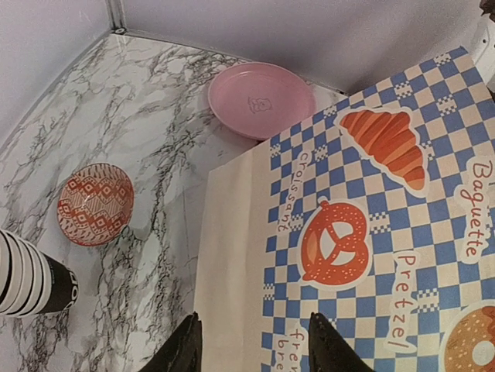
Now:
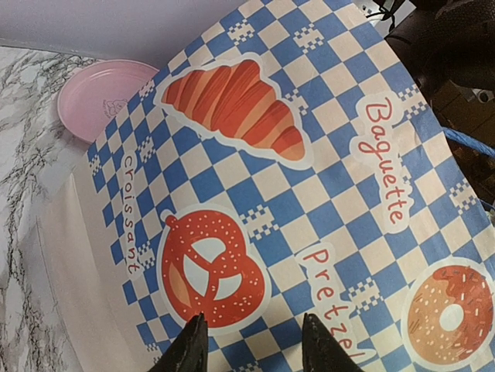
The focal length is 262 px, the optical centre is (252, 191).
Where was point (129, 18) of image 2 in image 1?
[268, 25]
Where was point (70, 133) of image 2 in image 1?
[219, 122]
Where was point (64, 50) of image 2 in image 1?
[206, 47]
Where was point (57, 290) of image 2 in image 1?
[193, 249]
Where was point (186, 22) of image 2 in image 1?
[320, 34]
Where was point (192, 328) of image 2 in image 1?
on the gripper
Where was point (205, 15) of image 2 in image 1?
[338, 29]
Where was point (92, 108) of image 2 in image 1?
[238, 102]
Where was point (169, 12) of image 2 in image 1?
[305, 24]
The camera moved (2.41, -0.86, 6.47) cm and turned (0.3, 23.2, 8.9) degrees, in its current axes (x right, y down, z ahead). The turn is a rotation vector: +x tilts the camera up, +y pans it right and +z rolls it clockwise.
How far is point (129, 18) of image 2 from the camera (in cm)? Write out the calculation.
In image 1: (268, 25)
Lens distortion: too large to triangulate
Depth by eye: about 40.8 cm
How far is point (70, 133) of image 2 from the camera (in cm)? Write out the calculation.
In image 1: (219, 122)
Lens distortion: too large to triangulate
Depth by eye: about 32.0 cm
